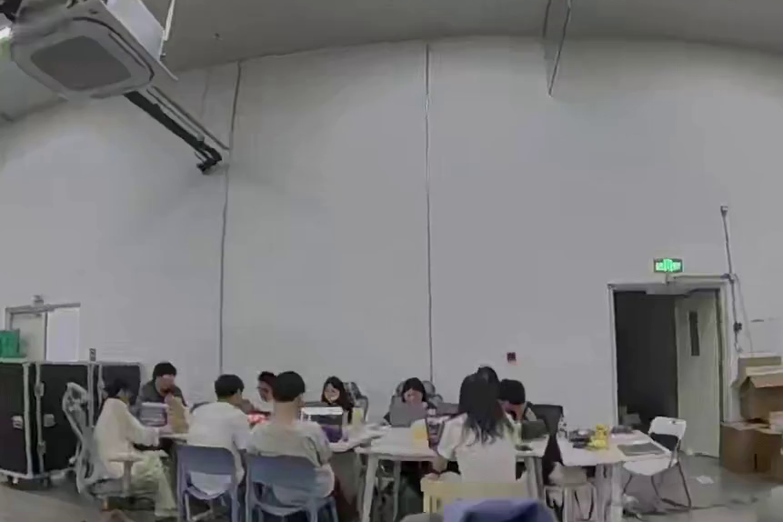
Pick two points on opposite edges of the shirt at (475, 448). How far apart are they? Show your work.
Actual span: about 40.6 cm
Opposite edges: (437, 445), (515, 453)
Apparent span = sqrt((515 - 437)^2 + (453 - 445)^2) = 78 px
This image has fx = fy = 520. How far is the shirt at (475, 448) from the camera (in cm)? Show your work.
Depth = focal length * actual span / apparent span = 520 * 40.6 / 78 = 270.7 cm
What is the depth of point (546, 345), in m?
5.793
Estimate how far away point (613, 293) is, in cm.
592.4
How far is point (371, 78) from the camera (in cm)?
626.4
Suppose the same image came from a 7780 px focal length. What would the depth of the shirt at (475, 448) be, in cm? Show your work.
Depth = focal length * actual span / apparent span = 7780 * 40.6 / 78 = 4049.6 cm
